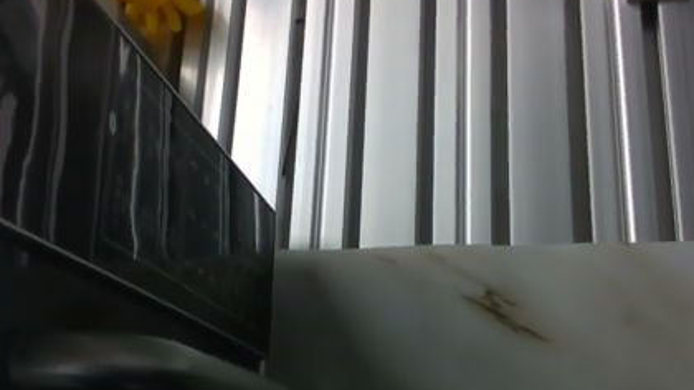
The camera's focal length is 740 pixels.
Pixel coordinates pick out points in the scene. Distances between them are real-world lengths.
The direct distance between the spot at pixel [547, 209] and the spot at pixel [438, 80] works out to 9.9 cm.
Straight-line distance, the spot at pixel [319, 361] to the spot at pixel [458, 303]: 7.9 cm.
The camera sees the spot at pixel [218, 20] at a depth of 48.5 cm.
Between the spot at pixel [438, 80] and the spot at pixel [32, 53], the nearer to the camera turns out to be the spot at pixel [32, 53].
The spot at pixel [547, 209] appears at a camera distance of 40.3 cm.
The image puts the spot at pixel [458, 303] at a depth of 39.1 cm.
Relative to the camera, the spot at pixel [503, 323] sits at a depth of 38.3 cm.
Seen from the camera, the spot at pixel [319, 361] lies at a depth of 39.3 cm.
